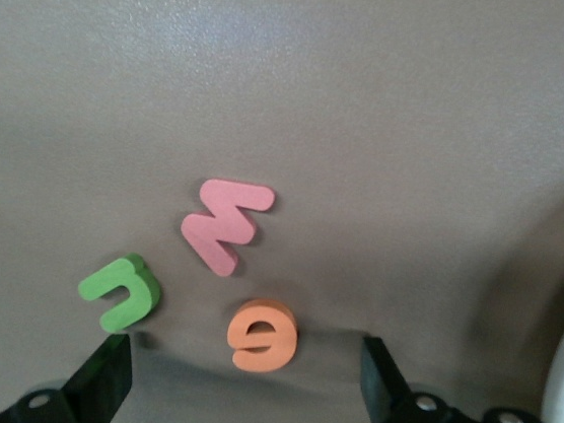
**How far does the spot at pixel (482,75) lie from the point of view of this shot? In m, please.**
Maybe 0.133 m.

**What is the depth value of the spot at pixel (561,170)? In m, please.**
Close to 0.136 m.

**please estimate depth for the spot at pixel (415,258)
In m, please.**
It's about 0.143 m away.

